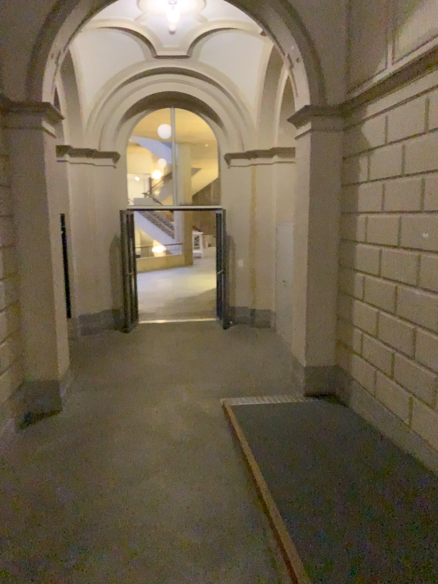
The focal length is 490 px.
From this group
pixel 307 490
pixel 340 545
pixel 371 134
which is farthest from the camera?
pixel 371 134

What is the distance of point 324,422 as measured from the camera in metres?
4.62

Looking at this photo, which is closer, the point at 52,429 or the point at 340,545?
the point at 340,545

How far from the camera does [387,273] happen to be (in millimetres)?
4086

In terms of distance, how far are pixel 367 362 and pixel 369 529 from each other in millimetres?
2008

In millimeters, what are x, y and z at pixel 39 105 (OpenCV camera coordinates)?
(-1715, -1729, 4656)

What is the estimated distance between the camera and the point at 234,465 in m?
4.00

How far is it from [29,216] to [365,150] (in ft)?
10.8

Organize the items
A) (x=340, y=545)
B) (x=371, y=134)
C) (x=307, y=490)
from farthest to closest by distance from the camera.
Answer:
1. (x=371, y=134)
2. (x=307, y=490)
3. (x=340, y=545)

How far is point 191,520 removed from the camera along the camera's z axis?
10.8ft

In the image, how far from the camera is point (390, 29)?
3.95m

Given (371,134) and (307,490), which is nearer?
(307,490)

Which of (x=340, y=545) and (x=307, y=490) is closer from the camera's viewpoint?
(x=340, y=545)

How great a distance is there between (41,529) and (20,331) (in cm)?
214

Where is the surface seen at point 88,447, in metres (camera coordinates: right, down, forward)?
(-1.14, 1.42, 4.28)

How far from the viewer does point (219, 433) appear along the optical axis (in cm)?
457

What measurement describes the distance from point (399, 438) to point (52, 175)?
4057 mm

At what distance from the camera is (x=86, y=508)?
11.2ft

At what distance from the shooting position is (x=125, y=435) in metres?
4.50

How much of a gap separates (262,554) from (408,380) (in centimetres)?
172

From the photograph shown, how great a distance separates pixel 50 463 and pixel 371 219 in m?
3.49

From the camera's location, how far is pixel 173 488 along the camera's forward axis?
3664 millimetres

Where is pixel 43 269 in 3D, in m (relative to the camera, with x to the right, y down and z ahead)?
(-1.76, -0.17, 4.91)
